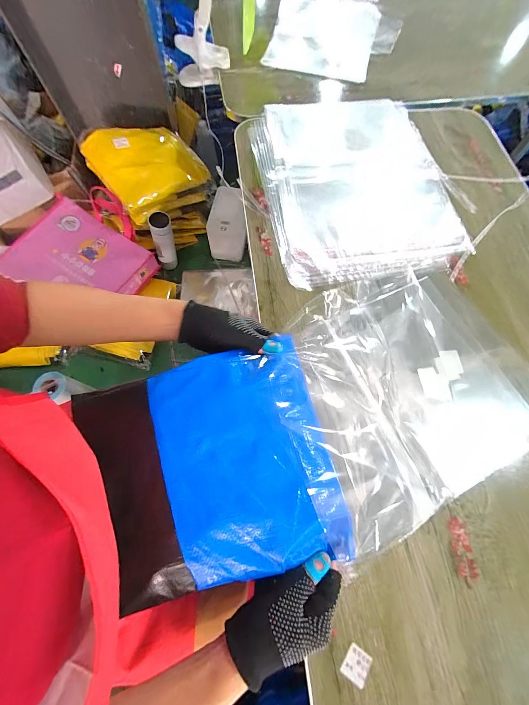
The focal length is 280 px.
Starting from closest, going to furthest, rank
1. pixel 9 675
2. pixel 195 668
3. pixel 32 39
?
1. pixel 9 675
2. pixel 195 668
3. pixel 32 39

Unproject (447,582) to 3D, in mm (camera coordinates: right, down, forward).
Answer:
(224, 281, 343)

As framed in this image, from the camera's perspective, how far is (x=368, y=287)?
1.591ft

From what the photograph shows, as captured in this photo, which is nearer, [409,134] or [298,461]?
[298,461]

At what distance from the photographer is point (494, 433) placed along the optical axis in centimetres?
40.4

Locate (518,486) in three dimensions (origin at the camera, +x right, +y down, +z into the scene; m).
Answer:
(0.342, 0.181, 0.377)

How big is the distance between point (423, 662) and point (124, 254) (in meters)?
1.01

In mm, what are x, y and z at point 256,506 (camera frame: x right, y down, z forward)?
(-8, 154, 279)

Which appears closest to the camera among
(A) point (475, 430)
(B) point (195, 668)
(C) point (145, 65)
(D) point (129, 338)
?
(B) point (195, 668)

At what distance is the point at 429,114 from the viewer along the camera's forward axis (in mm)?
693

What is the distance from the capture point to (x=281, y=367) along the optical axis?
1.080 ft

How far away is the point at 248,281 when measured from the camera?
1.02m

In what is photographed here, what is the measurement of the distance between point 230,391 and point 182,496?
0.12 m

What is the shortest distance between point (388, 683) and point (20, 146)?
4.072 ft

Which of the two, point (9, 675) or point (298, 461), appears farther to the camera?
point (298, 461)

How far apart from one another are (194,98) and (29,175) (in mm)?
650

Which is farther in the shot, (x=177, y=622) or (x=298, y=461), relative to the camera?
(x=177, y=622)

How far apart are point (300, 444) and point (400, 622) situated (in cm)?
24.6

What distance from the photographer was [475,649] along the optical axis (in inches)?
12.58

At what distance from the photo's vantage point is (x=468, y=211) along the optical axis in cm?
56.1

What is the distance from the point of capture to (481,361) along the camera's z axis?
0.45 metres

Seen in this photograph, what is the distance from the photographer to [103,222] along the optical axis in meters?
0.88

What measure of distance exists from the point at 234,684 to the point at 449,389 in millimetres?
425
